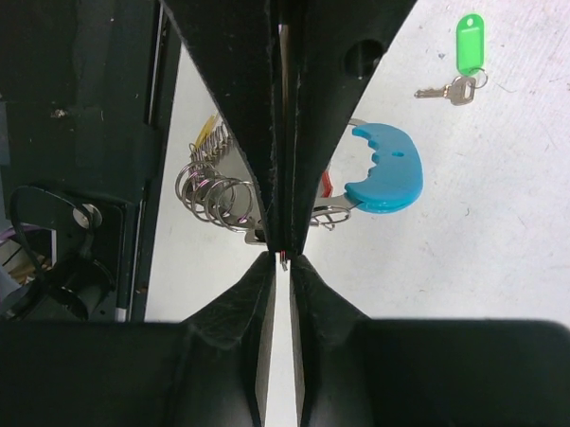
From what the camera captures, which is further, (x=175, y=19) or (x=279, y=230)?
(x=279, y=230)

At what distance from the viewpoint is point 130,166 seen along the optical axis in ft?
1.23

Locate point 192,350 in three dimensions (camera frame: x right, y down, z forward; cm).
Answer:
(-1.0, 1.5, 4.1)

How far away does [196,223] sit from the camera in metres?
0.41

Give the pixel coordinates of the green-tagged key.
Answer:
[454, 89]

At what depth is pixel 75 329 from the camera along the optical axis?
0.03 m

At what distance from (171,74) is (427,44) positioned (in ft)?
0.75

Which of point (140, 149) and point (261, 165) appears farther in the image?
point (140, 149)

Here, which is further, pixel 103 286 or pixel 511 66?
pixel 103 286

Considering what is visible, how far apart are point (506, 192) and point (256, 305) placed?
0.38 metres

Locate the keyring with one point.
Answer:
(216, 197)

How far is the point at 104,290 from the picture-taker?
402 millimetres

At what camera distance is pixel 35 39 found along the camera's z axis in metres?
0.33

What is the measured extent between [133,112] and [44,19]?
0.10 metres

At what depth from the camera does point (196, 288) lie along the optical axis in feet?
1.45

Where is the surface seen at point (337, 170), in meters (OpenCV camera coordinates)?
(0.053, -0.043, 0.373)

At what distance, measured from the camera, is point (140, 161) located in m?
0.38

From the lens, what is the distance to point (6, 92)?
0.35 metres

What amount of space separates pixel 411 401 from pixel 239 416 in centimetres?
4.7
